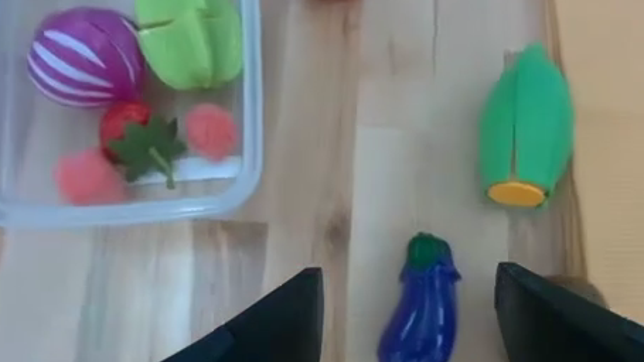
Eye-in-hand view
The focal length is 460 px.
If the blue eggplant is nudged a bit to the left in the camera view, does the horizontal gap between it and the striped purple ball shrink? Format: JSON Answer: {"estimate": "yes"}
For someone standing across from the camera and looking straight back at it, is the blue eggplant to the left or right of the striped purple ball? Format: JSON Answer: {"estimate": "left"}
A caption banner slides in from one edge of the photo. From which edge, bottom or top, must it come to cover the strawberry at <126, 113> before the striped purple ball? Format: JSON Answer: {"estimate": "bottom"}
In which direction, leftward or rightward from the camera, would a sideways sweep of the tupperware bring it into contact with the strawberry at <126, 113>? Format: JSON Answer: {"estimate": "rightward"}
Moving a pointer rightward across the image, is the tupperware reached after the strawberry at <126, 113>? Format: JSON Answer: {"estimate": "no"}
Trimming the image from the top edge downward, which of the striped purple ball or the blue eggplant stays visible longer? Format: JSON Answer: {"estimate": "the blue eggplant"}
